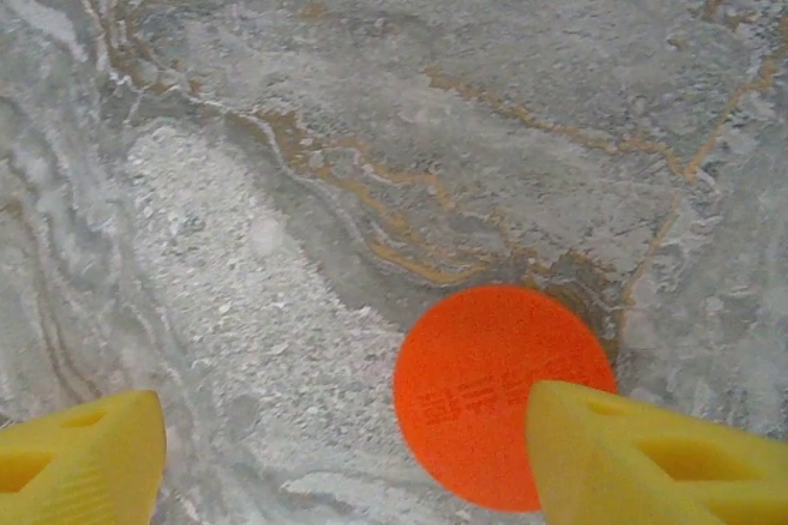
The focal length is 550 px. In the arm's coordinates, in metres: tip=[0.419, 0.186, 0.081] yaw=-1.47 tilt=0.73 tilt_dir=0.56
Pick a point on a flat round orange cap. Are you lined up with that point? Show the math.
Flat round orange cap: pixel (485, 387)
Spot straight below the gripper: (411, 382)
Gap right in the image ≈ 0.017 m
Gap up in the image ≈ -0.001 m
Image right, in the arm's axes = (cos(yaw), sin(yaw)) = (cos(-1.47), sin(-1.47)) = (0.101, -0.995)
Image up, in the arm's axes = (-sin(yaw), cos(yaw)) = (0.995, 0.101)
Move = gap right · image right + gap up · image up = 0.017 · (0.101, -0.995) + (-0.001) · (0.995, 0.101) = (0.001, -0.017) m
Goal = tip + move = (0.419, 0.186) + (0.001, -0.017) = (0.420, 0.169) m
Length of the move = √(0.001² + (-0.017)²) = 0.017 m
Lined up (within 0.02 m)? 0.017 < 0.02, so yes
